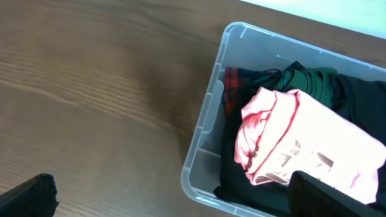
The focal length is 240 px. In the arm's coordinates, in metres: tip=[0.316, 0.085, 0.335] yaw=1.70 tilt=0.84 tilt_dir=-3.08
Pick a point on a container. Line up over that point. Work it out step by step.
Container: at (203, 132)
Spot straight below the gripper: (147, 192)
Offset right in the image: about 0.075 m
Offset up in the image: about 0.081 m
Image right, in the arm's axes = (cos(yaw), sin(yaw)) = (cos(1.70), sin(1.70)) = (-0.129, 0.992)
Image up, in the arm's axes = (-sin(yaw), cos(yaw)) = (-0.992, -0.129)
Move = offset right * image right + offset up * image up = 0.075 * (-0.129, 0.992) + 0.081 * (-0.992, -0.129) = (-0.090, 0.064) m
Goal = tip + move = (0.316, 0.085) + (-0.090, 0.064) = (0.226, 0.149) m
Distance to move = sqrt((-0.090)^2 + 0.064^2) = 0.110 m
Lined up before moving (within 0.02 m)? 0.110 >= 0.02, so no
